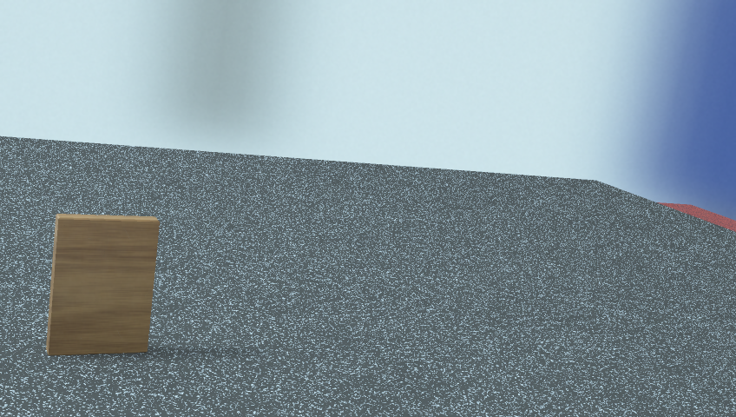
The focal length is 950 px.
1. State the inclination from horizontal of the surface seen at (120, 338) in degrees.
about 90°
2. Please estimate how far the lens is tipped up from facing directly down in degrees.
about 78°
